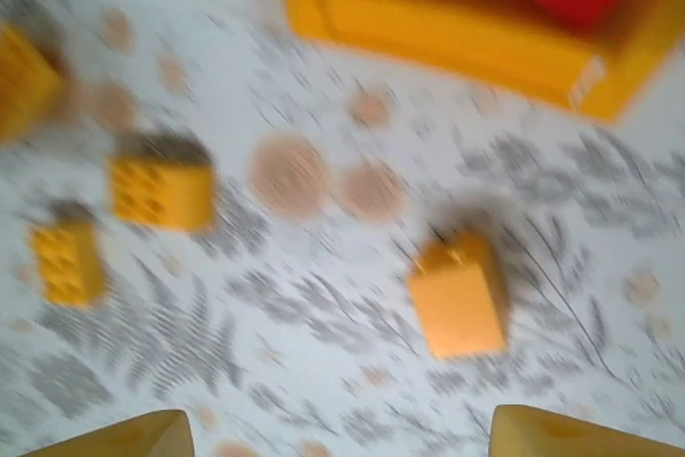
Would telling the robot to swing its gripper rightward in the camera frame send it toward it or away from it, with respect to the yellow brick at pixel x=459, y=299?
toward it
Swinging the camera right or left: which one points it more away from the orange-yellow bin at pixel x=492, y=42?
left
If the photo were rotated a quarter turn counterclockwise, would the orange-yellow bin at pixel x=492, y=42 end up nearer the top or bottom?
top
